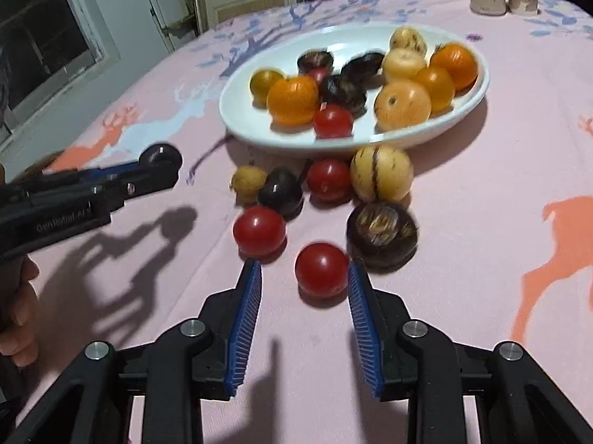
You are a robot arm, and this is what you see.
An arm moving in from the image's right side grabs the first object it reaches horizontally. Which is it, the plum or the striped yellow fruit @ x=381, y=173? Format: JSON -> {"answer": "the striped yellow fruit"}
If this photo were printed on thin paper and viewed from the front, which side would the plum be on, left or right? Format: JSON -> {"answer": "left"}
